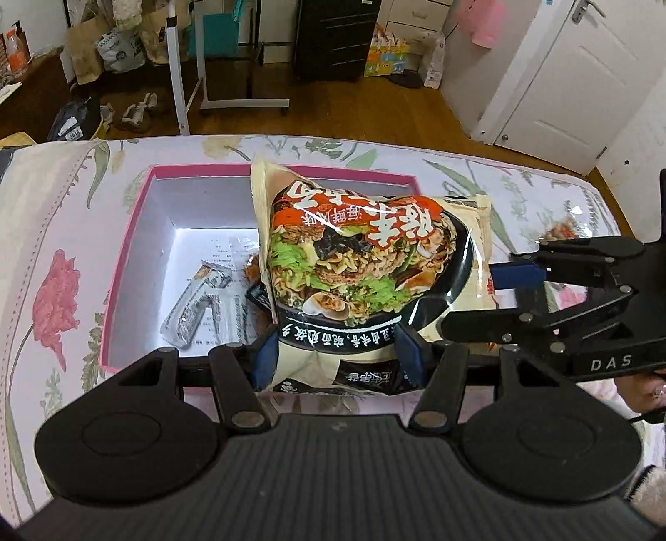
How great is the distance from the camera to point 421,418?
0.199ft

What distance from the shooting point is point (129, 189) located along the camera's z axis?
0.387m

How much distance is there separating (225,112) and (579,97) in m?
1.677

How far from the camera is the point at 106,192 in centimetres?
37.8

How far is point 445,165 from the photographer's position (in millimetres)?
514

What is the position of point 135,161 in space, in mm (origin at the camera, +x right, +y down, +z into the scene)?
(-330, -156, 417)

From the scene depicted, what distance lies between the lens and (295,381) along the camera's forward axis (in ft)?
0.475

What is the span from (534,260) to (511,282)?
0.074ft

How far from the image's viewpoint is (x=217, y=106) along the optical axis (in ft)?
3.571

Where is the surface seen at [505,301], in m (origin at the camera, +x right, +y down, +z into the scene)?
(0.234, 0.062, 0.384)

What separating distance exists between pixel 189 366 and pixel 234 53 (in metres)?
1.465

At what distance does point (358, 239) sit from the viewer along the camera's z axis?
0.536 ft

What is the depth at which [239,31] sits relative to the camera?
115.1 centimetres

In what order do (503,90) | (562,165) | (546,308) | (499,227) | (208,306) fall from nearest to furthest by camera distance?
(208,306)
(546,308)
(499,227)
(503,90)
(562,165)

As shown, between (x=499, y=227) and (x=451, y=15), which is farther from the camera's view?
(x=451, y=15)

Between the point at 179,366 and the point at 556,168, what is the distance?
2.012 meters

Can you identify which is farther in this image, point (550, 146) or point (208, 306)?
point (550, 146)
